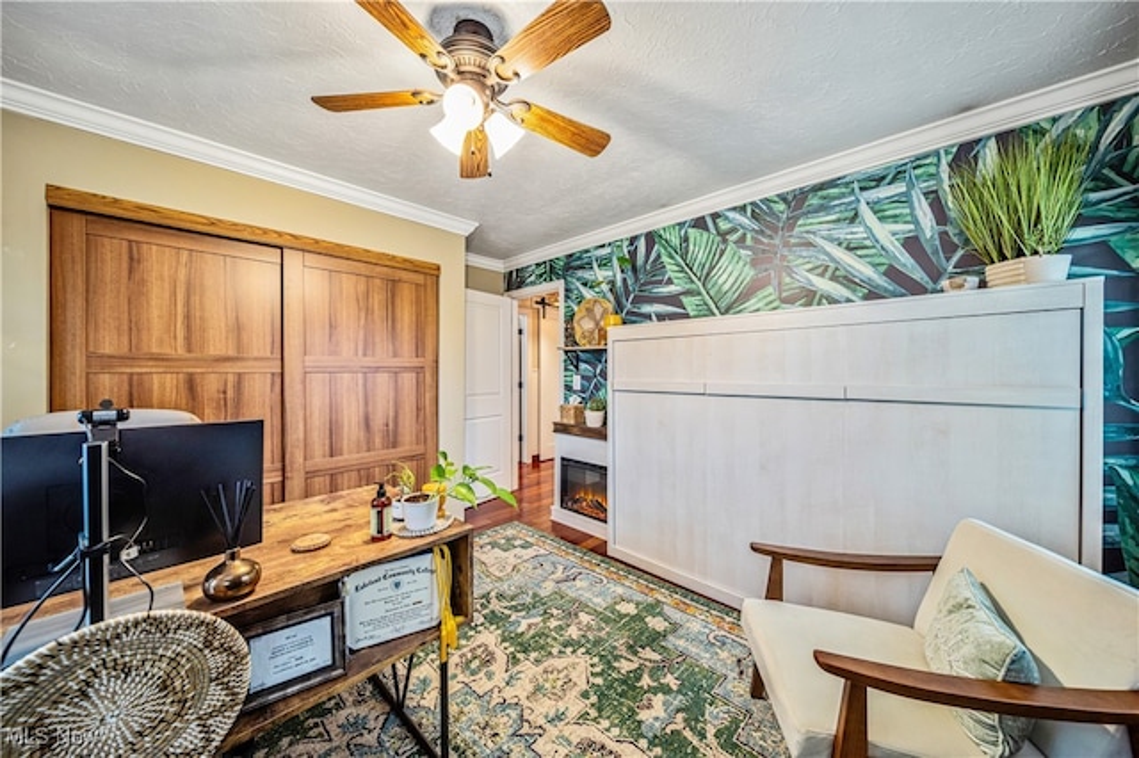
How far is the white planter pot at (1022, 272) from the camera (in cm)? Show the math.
Edge pixels: (984, 274), (1070, 265)
True span ≈ 34.5 cm
Span in pixels = √((1070 − 984)² + (274 − 265)²) = 86 px
Focal length ≈ 400 px
Distance = focal length × true span ÷ span in pixels = 400 × 34.5 ÷ 86 = 160.5 cm
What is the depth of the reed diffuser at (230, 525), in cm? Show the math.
Edge pixels: (236, 482), (236, 601)
True span ≈ 31.2 cm
Span in pixels = 601 − 482 = 119 px
Distance = focal length × true span ÷ span in pixels = 400 × 31.2 ÷ 119 = 104.9 cm
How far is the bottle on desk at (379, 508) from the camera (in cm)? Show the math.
Edge pixels: (381, 482), (381, 540)
True span ≈ 19.0 cm
Span in pixels = 540 − 482 = 58 px
Distance = focal length × true span ÷ span in pixels = 400 × 19.0 ÷ 58 = 131.0 cm
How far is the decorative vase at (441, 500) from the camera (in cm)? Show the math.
Edge pixels: (425, 483), (443, 516)
True span ≈ 13.3 cm
Span in pixels = √((443 − 425)² + (516 − 483)²) = 38 px
Distance = focal length × true span ÷ span in pixels = 400 × 13.3 ÷ 38 = 140.0 cm
